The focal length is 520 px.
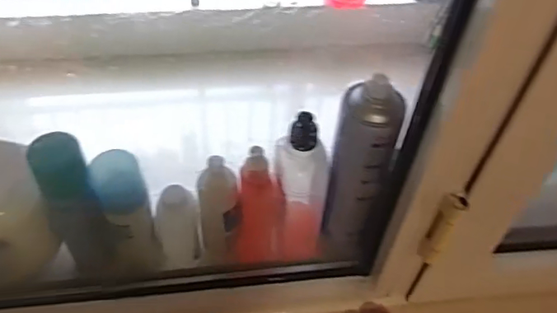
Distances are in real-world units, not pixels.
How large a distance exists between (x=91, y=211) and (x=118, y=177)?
0.172 ft

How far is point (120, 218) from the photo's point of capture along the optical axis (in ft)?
1.804

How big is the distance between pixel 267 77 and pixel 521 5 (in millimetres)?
2597

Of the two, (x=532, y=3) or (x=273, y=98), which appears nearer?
(x=532, y=3)

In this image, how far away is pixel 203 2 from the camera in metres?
2.382

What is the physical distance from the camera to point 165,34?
8.776 feet

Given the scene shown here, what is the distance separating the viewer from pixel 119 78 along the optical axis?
2811 millimetres

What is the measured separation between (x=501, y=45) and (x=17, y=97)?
9.014 ft

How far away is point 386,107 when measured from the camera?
0.493 m

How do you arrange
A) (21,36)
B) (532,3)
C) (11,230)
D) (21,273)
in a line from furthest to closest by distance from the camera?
1. (21,36)
2. (21,273)
3. (11,230)
4. (532,3)

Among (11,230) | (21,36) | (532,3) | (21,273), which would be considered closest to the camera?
(532,3)

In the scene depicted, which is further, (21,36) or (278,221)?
(21,36)

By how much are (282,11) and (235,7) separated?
0.228m

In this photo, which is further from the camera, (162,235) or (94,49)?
(94,49)

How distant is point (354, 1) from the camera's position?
2.503m

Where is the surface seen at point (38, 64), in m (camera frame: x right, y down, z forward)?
(-1.203, -0.460, 2.611)

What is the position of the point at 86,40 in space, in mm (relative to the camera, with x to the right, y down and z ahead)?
(-962, -579, 2607)

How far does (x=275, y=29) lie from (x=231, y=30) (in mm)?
230

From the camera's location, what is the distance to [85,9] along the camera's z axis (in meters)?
2.434

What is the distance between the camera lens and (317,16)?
2.577 meters

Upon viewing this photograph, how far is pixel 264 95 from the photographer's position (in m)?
2.950

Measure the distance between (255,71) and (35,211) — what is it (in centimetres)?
239.5

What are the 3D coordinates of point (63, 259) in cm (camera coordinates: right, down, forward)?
(-25.2, 12.1, 61.3)
